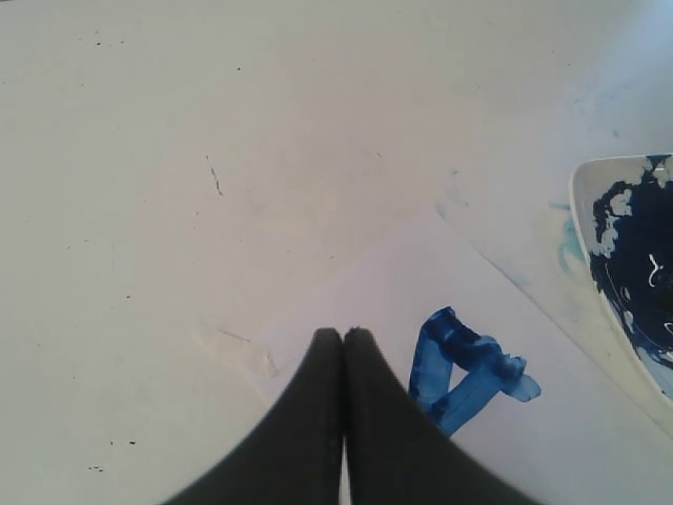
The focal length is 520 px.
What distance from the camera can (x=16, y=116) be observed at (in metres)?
0.468

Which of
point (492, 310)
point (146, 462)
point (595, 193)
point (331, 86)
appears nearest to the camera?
point (146, 462)

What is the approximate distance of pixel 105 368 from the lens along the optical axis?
36.7 centimetres

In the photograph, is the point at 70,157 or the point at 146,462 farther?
the point at 70,157

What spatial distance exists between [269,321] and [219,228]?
0.093 metres

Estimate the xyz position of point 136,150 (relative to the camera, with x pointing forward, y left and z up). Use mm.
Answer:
(466, 178, 70)

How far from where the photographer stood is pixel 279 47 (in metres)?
0.556

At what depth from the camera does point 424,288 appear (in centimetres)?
42.7

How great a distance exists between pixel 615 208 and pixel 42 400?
1.624 ft

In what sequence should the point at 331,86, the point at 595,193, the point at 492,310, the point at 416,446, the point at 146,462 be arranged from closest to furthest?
the point at 416,446, the point at 146,462, the point at 492,310, the point at 595,193, the point at 331,86

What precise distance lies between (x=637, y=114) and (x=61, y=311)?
1.950 feet

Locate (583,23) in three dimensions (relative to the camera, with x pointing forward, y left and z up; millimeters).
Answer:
(650, -308, 255)

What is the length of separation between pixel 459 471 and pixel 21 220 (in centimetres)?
44.3

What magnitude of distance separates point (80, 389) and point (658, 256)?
1.585 ft

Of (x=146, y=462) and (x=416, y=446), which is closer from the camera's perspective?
(x=416, y=446)

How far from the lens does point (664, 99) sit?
1.934 feet

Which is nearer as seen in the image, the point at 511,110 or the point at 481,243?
the point at 481,243

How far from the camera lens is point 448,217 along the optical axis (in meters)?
0.468

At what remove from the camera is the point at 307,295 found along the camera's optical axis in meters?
0.413

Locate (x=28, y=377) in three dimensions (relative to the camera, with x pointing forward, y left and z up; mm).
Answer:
(358, 209, -101)

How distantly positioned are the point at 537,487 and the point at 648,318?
0.579ft

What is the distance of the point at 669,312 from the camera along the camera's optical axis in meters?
0.438

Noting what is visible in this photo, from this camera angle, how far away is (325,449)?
0.235 feet
